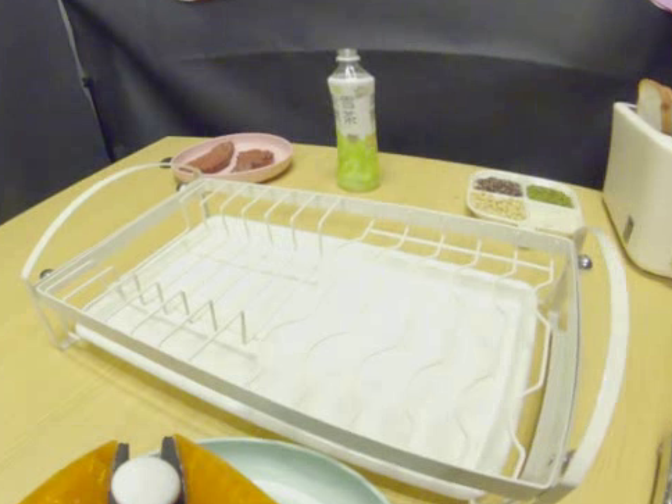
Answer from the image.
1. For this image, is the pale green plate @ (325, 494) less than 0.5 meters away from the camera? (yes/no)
yes
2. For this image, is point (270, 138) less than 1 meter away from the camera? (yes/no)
yes
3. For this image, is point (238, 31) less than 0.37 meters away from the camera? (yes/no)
no
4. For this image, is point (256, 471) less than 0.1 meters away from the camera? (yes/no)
no
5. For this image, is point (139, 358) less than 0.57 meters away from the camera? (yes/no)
yes
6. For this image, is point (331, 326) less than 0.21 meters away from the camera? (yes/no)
no
